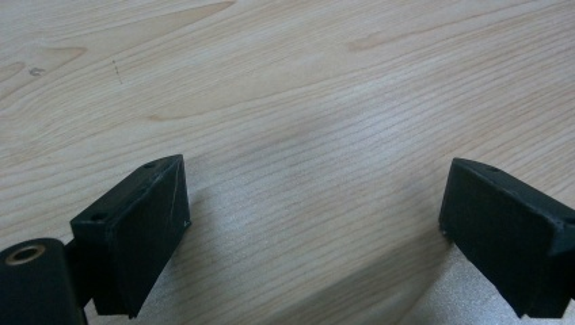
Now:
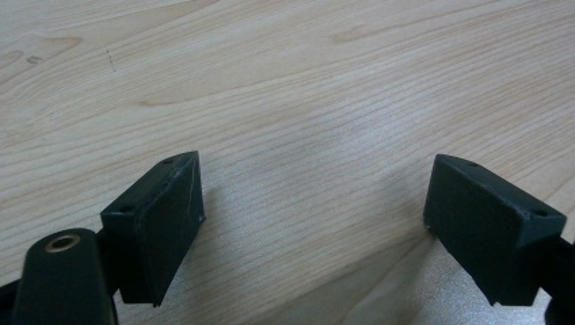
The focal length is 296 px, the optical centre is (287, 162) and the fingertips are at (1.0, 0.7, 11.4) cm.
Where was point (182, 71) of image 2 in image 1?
[192, 82]
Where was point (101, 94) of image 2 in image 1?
[108, 107]
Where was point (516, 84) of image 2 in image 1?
[541, 94]
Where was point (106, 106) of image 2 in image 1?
[114, 121]
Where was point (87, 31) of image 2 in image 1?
[92, 41]
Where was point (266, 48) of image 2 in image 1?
[279, 57]
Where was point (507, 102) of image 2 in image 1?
[534, 113]
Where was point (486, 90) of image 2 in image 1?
[511, 100]
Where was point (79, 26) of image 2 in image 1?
[83, 35]
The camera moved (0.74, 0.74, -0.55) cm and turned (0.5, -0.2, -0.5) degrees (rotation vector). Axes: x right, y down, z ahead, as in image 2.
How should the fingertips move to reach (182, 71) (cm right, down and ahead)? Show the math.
Match in image 1: (192, 82)
Lens distortion: small
Corrected for the turn = (192, 82) rotated by (-0.5, 0.2, 0.5) degrees = (194, 84)
Parallax in y = 84 - 71 = 13 px
Pixels from centre = 84 - 162 = -78 px
Depth = (focal length * move down - pixels from centre * move ahead) / parallax = (296 * 0.74 - (-78) * (-0.55)) / 13 = (219.04 - 42.9) / 13 = 176.14 / 13 = 13.5 cm
Right of the camera = (x - centre x) * depth / focal length = (182 - 287) * 13.5 / 296 = -4.8 cm
Down from the camera = (y - centre y) * depth / focal length = (71 - 162) * 13.5 / 296 = -4.2 cm
Offset = (right, down, depth) - fingertips = (-4.8, -4.2, 13.5) - (1.0, 0.7, 11.4) = (-5.8, -4.9, 2.1) cm
Between the fingers? no
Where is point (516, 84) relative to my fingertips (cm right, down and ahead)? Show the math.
Match in image 1: (541, 94)
Lens distortion: small
Corrected for the turn = (541, 94) rotated by (-0.5, 0.2, 0.5) degrees = (543, 99)
Parallax in x = 543 - 516 = 27 px
Pixels from centre = 543 - 287 = 256 px
Depth = (focal length * move right - pixels from centre * move ahead) / parallax = (296 * 0.74 - 256 * (-0.55)) / 27 = (219.04 - (-140.8)) / 27 = 359.84 / 27 = 13.3 cm
Right of the camera = (x - centre x) * depth / focal length = (516 - 287) * 13.3 / 296 = 10.3 cm
Down from the camera = (y - centre y) * depth / focal length = (84 - 162) * 13.3 / 296 = -3.5 cm
Offset = (right, down, depth) - fingertips = (10.3, -3.5, 13.3) - (1.0, 0.7, 11.4) = (9.3, -4.2, 1.9) cm
Between the fingers? no
